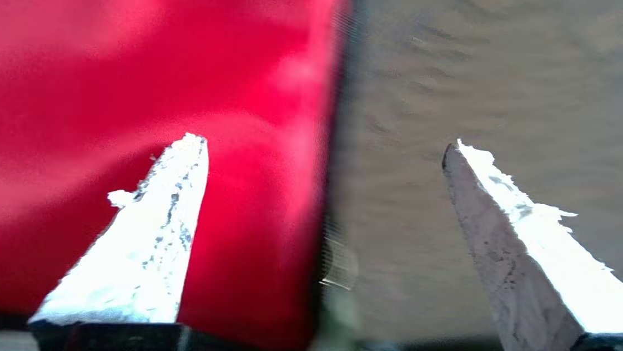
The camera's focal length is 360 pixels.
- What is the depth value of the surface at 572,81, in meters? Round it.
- 0.21 m or so.
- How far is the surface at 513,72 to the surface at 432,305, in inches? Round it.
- About 10 in, straight-line.
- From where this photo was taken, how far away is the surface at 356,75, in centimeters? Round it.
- It's about 21 cm away.
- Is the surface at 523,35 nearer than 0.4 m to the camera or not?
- yes
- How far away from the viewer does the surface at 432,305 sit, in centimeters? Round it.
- Depth: 39 cm.
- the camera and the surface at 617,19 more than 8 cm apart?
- yes
